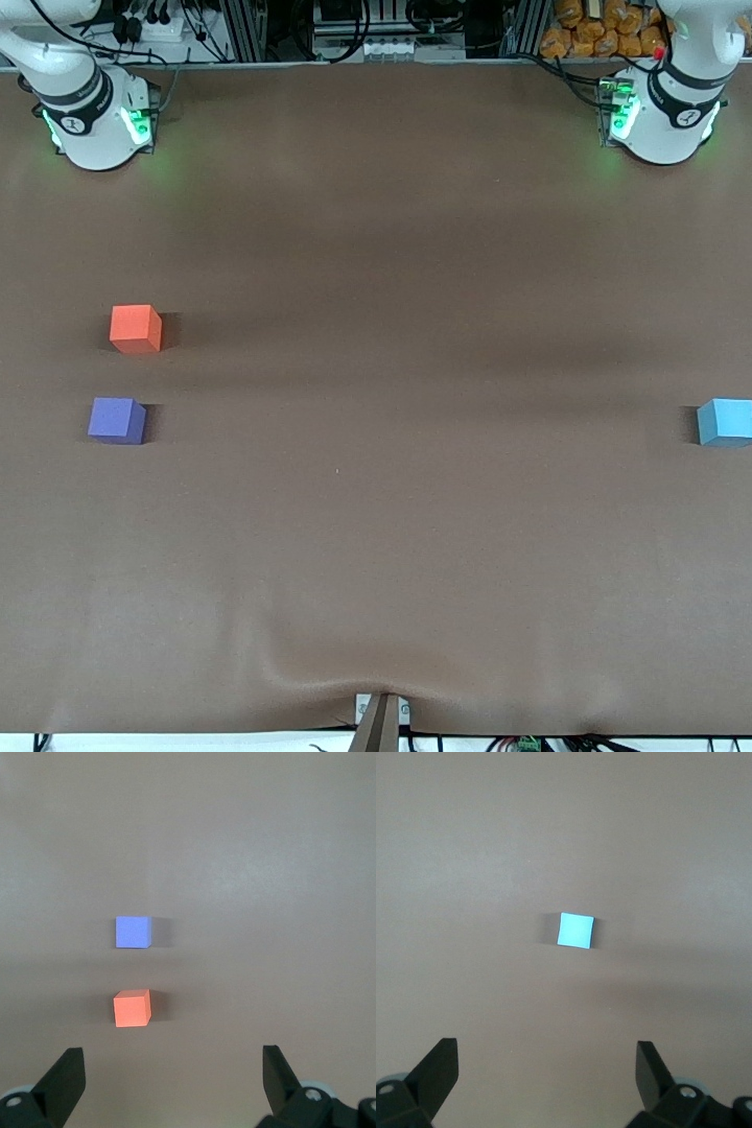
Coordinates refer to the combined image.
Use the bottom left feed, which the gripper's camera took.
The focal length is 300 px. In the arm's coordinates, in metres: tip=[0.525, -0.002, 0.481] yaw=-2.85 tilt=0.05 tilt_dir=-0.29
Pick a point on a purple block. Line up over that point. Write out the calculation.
Purple block: pixel (131, 931)
Where the gripper would land: (195, 948)
Error right in the picture ≈ -0.122 m
Error up in the picture ≈ 0.042 m
Picture right, in the arm's axes = (cos(yaw), sin(yaw)) = (cos(-2.85), sin(-2.85)) = (-0.958, -0.287)
Picture up, in the arm's axes = (-sin(yaw), cos(yaw)) = (0.287, -0.958)
Move = error right × picture right + error up × picture up = -0.122 × (-0.958, -0.287) + 0.042 × (0.287, -0.958) = (0.129, -0.005) m
Goal = tip + move = (0.525, -0.002) + (0.129, -0.005) = (0.654, -0.007) m
Length of the move = √(0.129² + (-0.005)²) = 0.129 m
Lined up before moving (within 0.02 m)? 0.129 ≥ 0.02, so no
